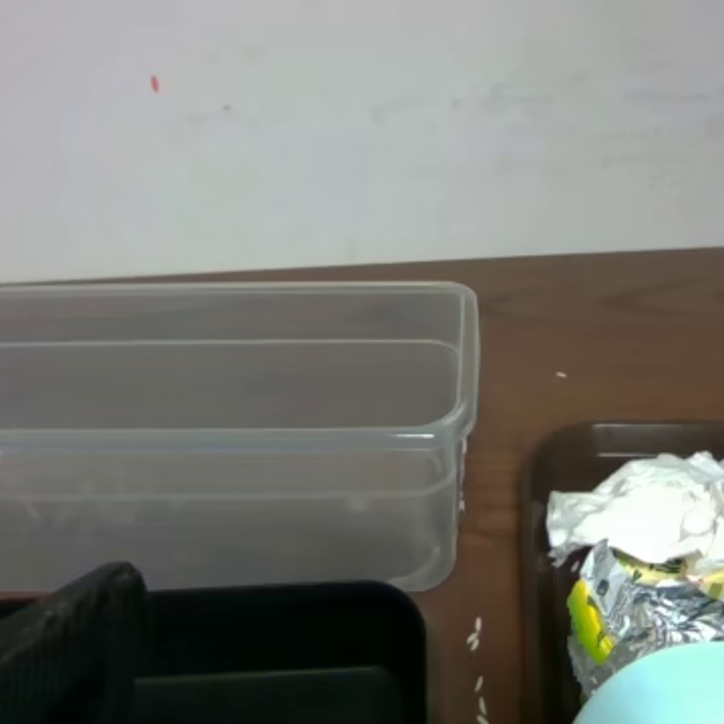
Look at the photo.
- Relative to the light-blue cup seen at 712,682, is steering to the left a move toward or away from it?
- Away from.
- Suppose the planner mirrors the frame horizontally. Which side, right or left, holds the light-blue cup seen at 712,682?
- Left.
